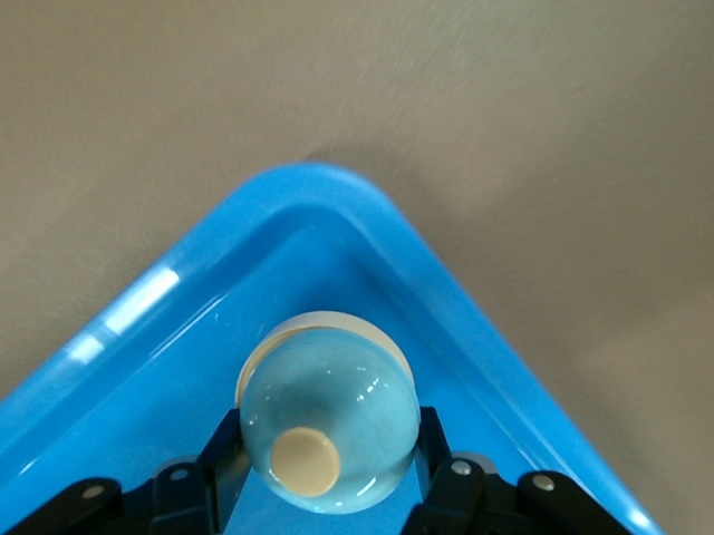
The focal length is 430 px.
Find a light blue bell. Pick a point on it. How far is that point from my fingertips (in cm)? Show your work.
Where the fingertips would meet: at (331, 426), depth ≈ 16.4 cm
Light blue bell: at (330, 412), depth ≈ 12.2 cm
Forward = object depth - fingertip depth = 12.2 - 16.4 = -4.2 cm
Right of the fingertips ≈ 0.3 cm
Down from the fingertips ≈ -1.9 cm
Distance = sqrt(forward^2 + right^2 + down^2) = sqrt((-4.2)^2 + 0.3^2 + (-1.9)^2) = 4.6 cm
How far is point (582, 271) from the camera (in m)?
0.182
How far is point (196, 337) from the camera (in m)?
0.179
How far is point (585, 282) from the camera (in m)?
0.183
